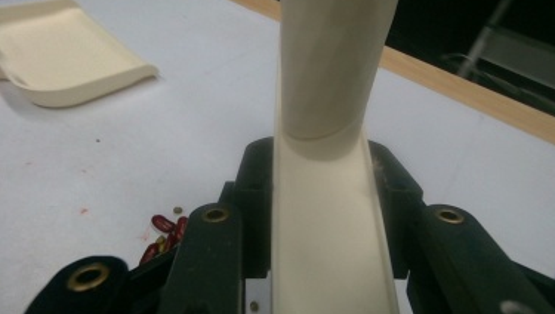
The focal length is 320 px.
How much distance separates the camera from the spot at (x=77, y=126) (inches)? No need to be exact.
10 in
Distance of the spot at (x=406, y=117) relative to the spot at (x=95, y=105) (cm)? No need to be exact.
28 cm
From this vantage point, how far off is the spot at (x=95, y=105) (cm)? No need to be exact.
27 cm
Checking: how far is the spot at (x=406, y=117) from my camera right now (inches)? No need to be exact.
12 in
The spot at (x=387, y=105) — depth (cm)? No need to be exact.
31 cm
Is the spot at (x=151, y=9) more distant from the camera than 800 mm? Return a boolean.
False
